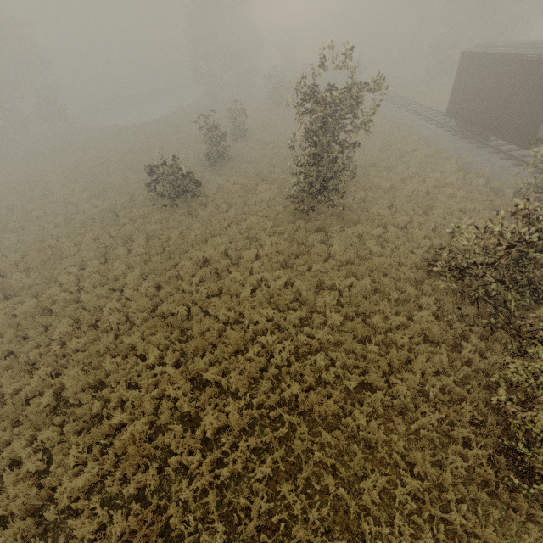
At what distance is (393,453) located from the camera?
6.34 metres

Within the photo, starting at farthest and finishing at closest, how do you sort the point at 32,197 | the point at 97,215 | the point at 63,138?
the point at 63,138 > the point at 32,197 > the point at 97,215

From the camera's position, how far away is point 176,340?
375 inches

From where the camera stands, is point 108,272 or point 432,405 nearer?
point 432,405

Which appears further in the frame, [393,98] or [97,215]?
[393,98]

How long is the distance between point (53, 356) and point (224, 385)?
5902 millimetres

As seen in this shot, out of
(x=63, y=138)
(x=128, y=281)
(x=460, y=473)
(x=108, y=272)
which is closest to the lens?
(x=460, y=473)

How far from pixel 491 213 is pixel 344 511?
13.4 m

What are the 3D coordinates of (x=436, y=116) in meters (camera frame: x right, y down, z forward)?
(14.18, -13.30, 23.33)

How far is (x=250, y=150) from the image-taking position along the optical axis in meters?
23.7

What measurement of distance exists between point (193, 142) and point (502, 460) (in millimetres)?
30081

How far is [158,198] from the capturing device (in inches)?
760

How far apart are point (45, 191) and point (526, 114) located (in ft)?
106

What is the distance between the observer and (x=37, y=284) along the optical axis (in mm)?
13000

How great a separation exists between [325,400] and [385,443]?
1.63m

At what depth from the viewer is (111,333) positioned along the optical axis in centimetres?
999

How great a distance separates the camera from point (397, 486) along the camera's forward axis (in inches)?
232

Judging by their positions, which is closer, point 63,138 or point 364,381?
point 364,381

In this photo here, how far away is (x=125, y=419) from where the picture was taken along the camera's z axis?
7.38 meters

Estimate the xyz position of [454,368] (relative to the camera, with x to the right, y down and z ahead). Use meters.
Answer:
(5.15, 2.74, 7.65)

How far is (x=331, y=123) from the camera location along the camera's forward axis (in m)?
11.3

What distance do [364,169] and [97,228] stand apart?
1635cm
